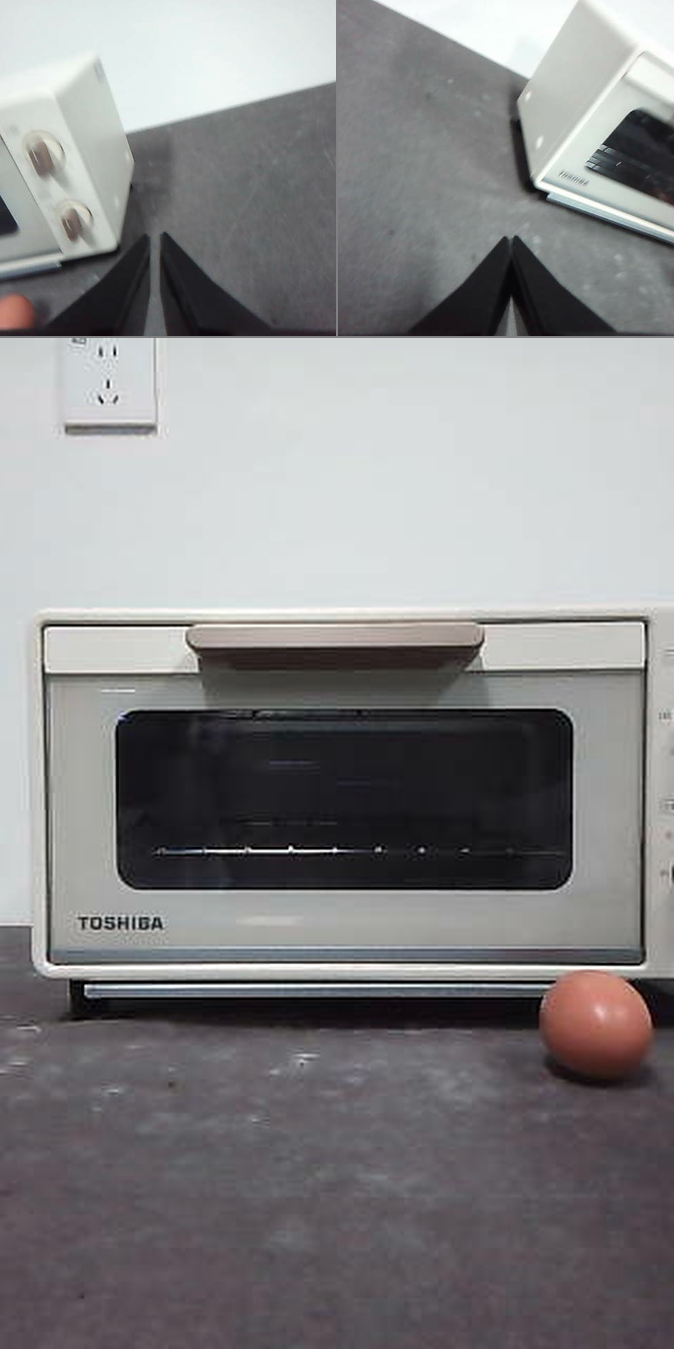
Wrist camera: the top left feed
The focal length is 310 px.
Q: how much to move the arm left or right and up or down so it lines up with the egg seen at (9,313)
A: left: 0.135 m and down: 0.163 m
Q: Given the gripper's current pointing direction, how far ahead of the fingertips is the egg seen at (9,313)?
A: about 0.123 m
